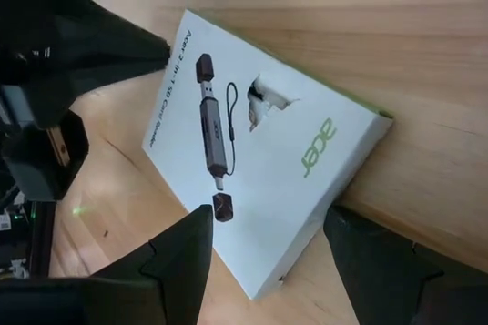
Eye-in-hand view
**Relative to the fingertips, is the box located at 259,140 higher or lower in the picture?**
higher

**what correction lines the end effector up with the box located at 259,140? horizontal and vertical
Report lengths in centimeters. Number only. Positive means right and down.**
[-0.5, -2.7]

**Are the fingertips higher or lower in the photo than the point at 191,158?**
lower

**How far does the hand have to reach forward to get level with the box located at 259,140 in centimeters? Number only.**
1.1

